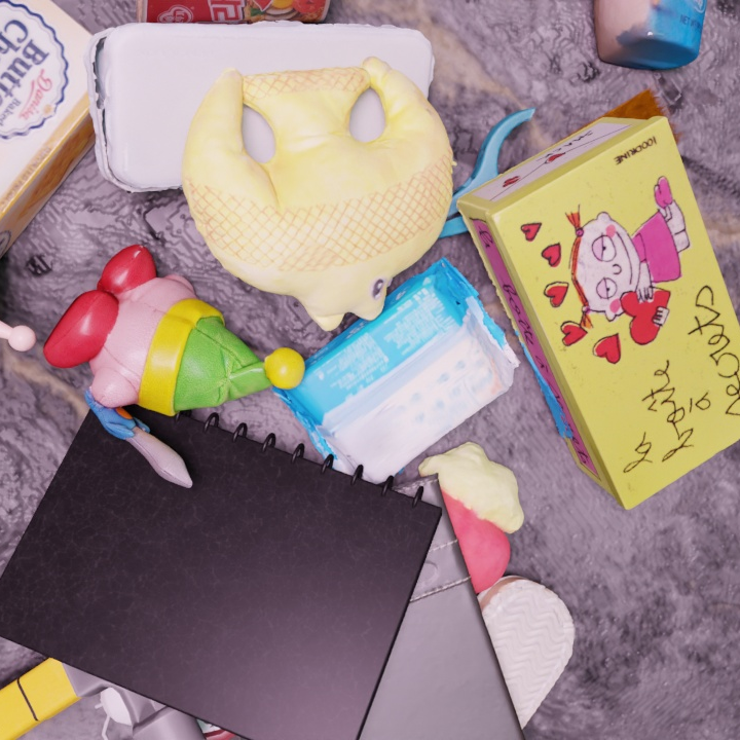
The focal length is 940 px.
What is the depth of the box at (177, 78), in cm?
57.0
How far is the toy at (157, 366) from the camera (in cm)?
56.2
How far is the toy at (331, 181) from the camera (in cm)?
54.8
